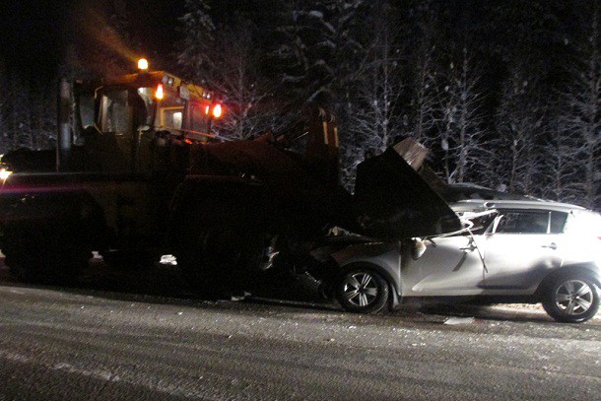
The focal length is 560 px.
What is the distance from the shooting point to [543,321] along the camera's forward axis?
288 inches

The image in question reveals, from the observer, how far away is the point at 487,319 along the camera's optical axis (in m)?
7.48

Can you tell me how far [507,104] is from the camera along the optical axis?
21266 millimetres

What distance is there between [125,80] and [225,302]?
435 centimetres

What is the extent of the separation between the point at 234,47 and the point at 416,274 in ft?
64.5

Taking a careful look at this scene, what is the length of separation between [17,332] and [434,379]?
449 cm

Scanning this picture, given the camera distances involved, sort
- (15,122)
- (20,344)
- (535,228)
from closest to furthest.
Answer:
(20,344) → (535,228) → (15,122)

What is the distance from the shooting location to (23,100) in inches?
1752

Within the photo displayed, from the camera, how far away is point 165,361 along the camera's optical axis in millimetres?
5309

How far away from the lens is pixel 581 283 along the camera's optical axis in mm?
7086

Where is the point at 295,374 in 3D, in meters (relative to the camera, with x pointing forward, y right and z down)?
(4.96, -0.05, 1.54)

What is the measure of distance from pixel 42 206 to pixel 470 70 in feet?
58.3

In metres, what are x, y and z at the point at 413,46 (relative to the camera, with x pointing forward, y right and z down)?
(24.45, 4.90, -6.68)

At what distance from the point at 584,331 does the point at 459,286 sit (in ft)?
5.00

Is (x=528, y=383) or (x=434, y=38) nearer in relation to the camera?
(x=528, y=383)

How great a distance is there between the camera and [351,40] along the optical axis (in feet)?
78.9

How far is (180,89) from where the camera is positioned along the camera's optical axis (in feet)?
33.7

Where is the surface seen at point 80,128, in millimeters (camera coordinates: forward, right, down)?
(10352, -4049, -1323)

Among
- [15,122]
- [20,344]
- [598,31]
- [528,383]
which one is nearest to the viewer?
[528,383]

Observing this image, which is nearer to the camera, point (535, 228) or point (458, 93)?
point (535, 228)

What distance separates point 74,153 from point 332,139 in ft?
15.9

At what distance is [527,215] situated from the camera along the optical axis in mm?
7402

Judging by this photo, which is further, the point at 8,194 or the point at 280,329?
the point at 8,194
